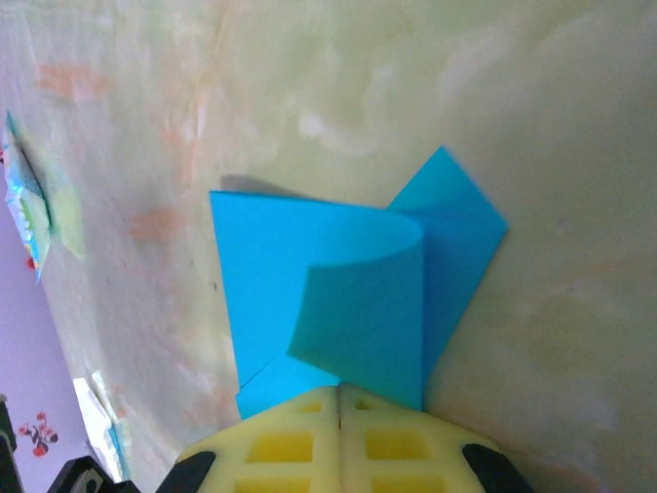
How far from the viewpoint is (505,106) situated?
2.11 inches

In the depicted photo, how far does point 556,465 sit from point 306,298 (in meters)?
0.06

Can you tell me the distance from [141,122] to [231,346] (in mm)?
90

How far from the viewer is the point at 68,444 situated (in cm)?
66.1

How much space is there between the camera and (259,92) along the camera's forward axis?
92mm

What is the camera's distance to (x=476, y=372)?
67mm

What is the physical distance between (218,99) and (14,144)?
0.41 m

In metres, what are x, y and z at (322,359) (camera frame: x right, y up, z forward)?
(-0.002, -0.026, 0.094)

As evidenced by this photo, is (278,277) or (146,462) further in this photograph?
(146,462)

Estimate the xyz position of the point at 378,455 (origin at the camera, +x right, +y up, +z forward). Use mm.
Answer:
(9, -38, 72)

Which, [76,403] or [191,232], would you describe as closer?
[191,232]

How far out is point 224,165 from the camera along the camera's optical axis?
0.366ft

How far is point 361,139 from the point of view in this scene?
73 millimetres

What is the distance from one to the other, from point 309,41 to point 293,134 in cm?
1.9

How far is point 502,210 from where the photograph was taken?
0.188ft

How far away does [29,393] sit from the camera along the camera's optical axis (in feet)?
2.06

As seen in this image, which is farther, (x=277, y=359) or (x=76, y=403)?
(x=76, y=403)

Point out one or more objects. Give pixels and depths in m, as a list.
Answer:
- packet [26, 216]: 0.345 m
- blue paper [339, 289]: 0.084 m
- table [462, 92]: 0.057 m
